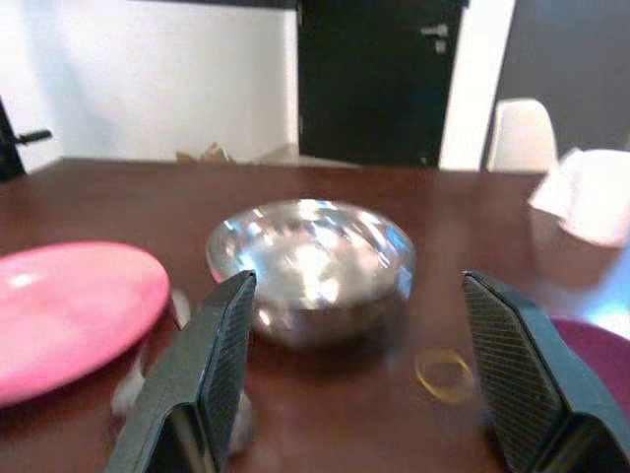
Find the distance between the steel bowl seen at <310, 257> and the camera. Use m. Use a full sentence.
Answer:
The steel bowl seen at <310, 257> has a depth from the camera of 0.353 m.
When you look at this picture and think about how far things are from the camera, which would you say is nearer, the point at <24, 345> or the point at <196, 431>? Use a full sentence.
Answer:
Of the point at <196, 431> and the point at <24, 345>, the one nearer the lens is the point at <196, 431>.
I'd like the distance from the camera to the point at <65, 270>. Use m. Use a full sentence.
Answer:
As far as I can tell, the point at <65, 270> is 0.385 m from the camera.
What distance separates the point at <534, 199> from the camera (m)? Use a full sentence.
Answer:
In camera coordinates, the point at <534, 199> has a depth of 0.581 m.
